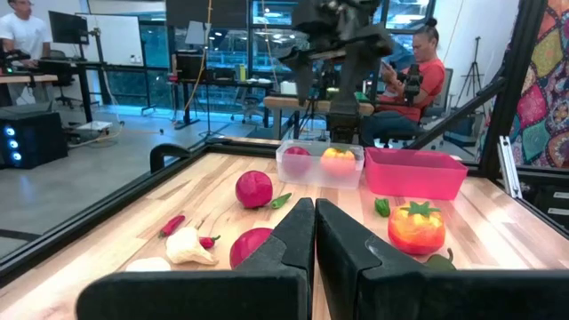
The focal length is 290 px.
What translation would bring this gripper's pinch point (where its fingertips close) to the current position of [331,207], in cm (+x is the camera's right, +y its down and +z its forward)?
(0.5, -0.4, -1.2)

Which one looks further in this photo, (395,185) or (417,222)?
(395,185)

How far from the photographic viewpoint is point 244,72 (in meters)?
3.78

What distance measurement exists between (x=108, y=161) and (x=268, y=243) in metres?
3.59

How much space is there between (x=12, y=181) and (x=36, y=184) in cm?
23.2

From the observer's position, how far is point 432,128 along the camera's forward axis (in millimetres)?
710

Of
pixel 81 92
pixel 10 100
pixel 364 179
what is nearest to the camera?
pixel 364 179

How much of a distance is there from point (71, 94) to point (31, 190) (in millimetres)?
2311

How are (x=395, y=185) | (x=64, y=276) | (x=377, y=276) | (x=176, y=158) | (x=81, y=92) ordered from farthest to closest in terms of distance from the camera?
(x=81, y=92)
(x=176, y=158)
(x=395, y=185)
(x=64, y=276)
(x=377, y=276)

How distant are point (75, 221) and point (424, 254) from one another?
497mm

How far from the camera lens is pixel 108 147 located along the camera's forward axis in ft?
11.69

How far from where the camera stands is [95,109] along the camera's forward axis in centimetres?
466.1

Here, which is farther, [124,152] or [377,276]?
[124,152]

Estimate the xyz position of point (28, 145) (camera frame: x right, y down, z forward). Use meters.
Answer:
(-2.535, -0.174, 2.784)

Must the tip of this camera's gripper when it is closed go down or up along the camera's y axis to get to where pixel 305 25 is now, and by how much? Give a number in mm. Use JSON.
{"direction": "up", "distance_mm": 214}

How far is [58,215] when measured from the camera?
204.1 centimetres

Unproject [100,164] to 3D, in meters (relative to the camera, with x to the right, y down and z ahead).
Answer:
(-1.961, 0.019, 3.005)

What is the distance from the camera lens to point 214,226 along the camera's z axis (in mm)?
446

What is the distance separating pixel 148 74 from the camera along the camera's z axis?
4.32 metres

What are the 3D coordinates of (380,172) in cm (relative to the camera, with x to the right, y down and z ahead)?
(18.4, 1.9, 57.2)

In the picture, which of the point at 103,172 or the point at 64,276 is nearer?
the point at 64,276

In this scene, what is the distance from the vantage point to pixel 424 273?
3.6cm

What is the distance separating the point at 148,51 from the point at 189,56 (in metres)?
0.97

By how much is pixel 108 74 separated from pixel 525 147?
5.35 m

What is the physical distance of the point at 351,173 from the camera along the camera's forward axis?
58.9 cm

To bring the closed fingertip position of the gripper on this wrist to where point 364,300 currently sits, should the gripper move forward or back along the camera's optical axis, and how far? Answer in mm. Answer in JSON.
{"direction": "back", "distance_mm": 53}

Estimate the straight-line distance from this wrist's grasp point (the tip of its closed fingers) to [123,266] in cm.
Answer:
34.0
